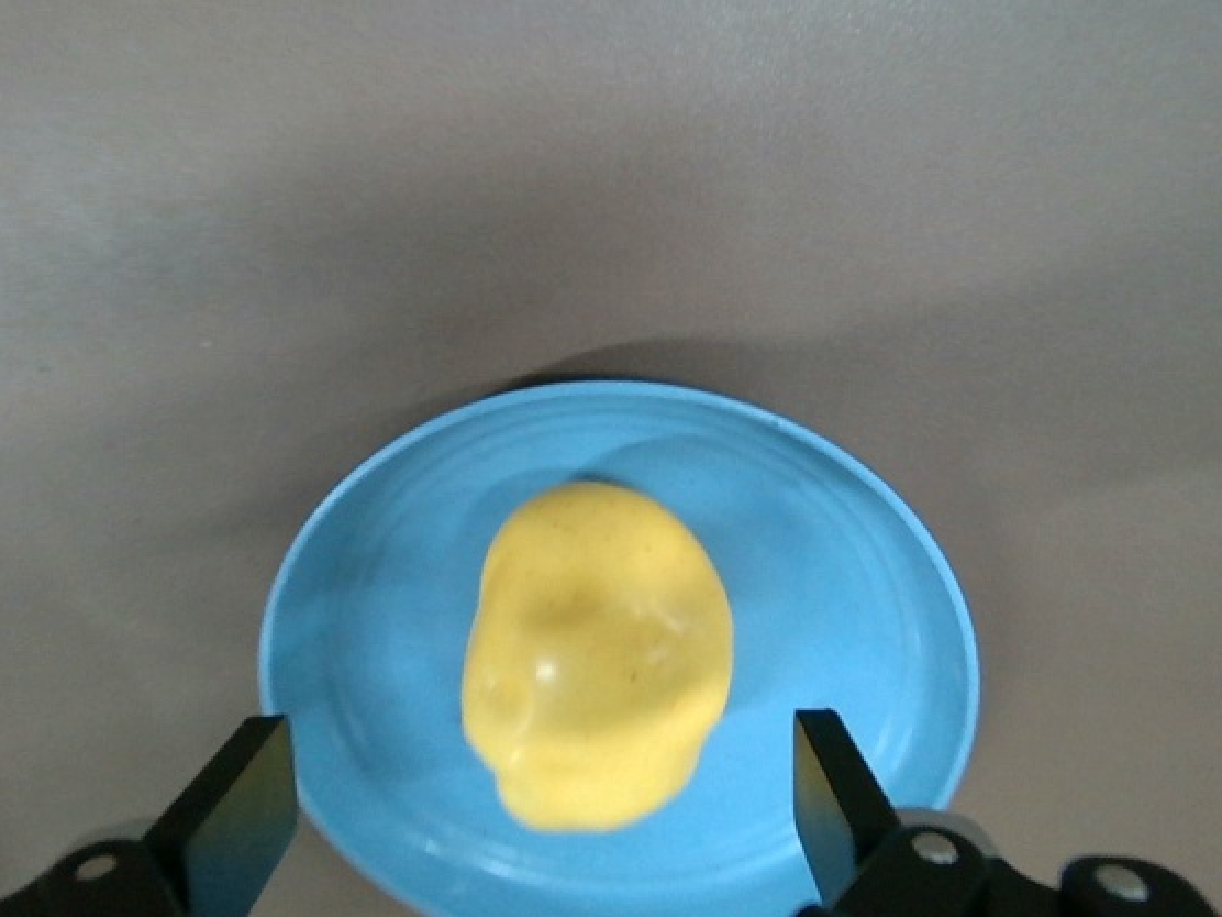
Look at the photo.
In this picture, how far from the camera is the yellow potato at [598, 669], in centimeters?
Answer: about 19.5 cm
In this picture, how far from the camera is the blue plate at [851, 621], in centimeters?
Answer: about 24.2 cm
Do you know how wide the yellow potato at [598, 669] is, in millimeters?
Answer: about 63 mm
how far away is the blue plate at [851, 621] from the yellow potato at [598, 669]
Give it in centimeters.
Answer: about 8.6 cm
